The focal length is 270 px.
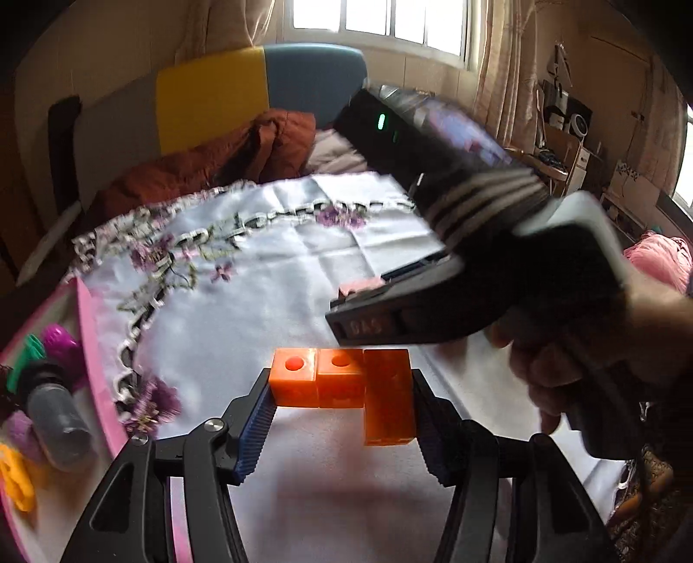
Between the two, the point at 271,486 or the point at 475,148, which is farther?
the point at 271,486

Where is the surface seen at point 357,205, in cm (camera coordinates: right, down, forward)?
(2.1, -12.5, 32.7)

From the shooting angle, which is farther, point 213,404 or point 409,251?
point 409,251

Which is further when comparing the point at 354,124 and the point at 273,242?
the point at 273,242

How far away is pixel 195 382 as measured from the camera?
0.148 m

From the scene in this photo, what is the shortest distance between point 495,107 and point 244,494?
1791 millimetres

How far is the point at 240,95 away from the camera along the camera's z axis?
2.014ft

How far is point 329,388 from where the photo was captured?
0.339ft

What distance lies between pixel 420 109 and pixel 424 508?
178mm

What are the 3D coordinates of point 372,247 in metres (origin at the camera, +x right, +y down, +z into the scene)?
(0.032, -0.056, 0.263)

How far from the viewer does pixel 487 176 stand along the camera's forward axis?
6.1cm

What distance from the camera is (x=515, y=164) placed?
0.258 ft

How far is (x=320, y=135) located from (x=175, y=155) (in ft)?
1.415

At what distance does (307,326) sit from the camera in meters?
0.188

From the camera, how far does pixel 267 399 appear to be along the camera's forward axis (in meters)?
0.096

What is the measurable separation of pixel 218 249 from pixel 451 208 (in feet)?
0.798

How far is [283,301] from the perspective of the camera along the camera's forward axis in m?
0.205
